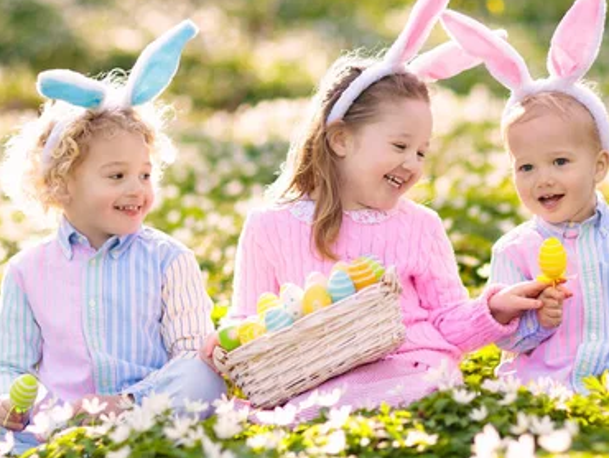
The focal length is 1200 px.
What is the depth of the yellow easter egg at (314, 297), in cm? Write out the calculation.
Endpoints: (311, 284), (311, 313)
Physical span ≈ 9.8 cm
Span in pixels = 313 - 284 = 29 px
Depth = focal length × physical span / span in pixels = 1200 × 9.8 / 29 = 405.5 cm
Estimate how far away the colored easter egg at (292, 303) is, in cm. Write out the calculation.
Endpoints: (291, 283), (291, 320)
Physical span ≈ 12.8 cm
Span in pixels = 320 - 283 = 37 px
Depth = focal length × physical span / span in pixels = 1200 × 12.8 / 37 = 415.1 cm
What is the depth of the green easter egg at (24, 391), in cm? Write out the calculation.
Endpoints: (24, 373), (24, 414)
Physical span ≈ 13.7 cm
Span in pixels = 414 - 373 = 41 px
Depth = focal length × physical span / span in pixels = 1200 × 13.7 / 41 = 401.0 cm
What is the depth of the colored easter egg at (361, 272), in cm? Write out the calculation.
Endpoints: (354, 260), (367, 286)
Physical span ≈ 10.3 cm
Span in pixels = √((367 - 354)² + (286 - 260)²) = 29 px
Depth = focal length × physical span / span in pixels = 1200 × 10.3 / 29 = 426.2 cm
